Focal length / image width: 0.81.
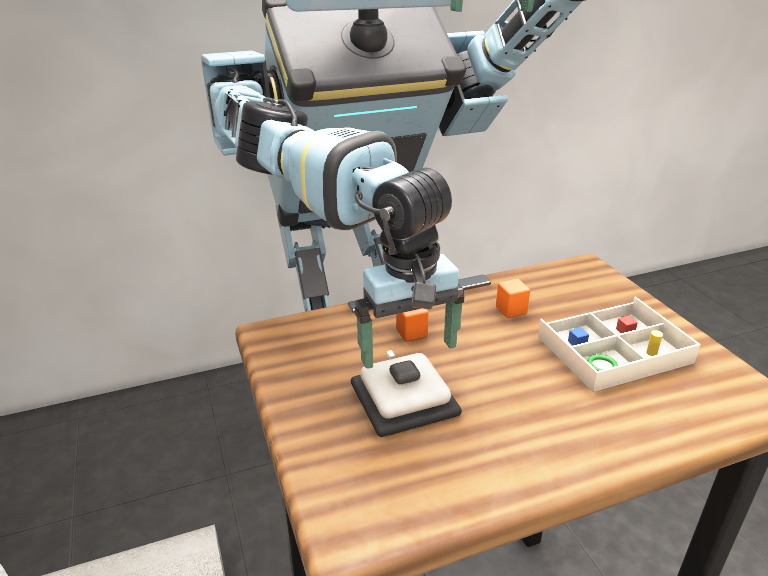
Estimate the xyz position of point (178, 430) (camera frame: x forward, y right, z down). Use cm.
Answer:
(193.1, -63.4, 43.9)

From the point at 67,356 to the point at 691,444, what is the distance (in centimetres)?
182.0

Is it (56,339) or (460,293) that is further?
(56,339)

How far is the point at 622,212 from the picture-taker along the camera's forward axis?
8.265 feet

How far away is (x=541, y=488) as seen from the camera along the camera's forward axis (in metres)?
0.727

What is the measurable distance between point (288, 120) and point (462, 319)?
16.33 inches

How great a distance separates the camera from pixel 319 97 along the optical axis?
1133 millimetres

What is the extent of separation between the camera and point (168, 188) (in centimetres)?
182.5

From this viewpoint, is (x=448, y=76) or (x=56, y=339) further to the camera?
(x=56, y=339)

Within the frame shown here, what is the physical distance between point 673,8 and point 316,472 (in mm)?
2109

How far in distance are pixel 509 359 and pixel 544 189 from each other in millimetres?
1520

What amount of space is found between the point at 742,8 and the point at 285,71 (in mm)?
1933

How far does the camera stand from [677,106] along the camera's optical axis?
2353mm

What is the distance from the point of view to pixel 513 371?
910 millimetres

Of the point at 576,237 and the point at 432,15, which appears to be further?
the point at 576,237

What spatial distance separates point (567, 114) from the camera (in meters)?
2.195

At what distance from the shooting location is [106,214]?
179.9cm

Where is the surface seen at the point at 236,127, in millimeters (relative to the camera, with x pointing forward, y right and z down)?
(1033, -243, -265)

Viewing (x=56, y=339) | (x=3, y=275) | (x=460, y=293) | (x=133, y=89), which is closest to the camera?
(x=460, y=293)

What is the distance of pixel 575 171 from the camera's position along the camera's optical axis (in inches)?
91.78

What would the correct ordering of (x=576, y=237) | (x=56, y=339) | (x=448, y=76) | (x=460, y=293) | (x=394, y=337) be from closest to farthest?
(x=460, y=293) → (x=394, y=337) → (x=448, y=76) → (x=56, y=339) → (x=576, y=237)

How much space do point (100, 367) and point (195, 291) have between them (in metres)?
0.397

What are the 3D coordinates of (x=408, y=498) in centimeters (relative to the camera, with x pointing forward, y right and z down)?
(71.6, 2.8, 24.0)
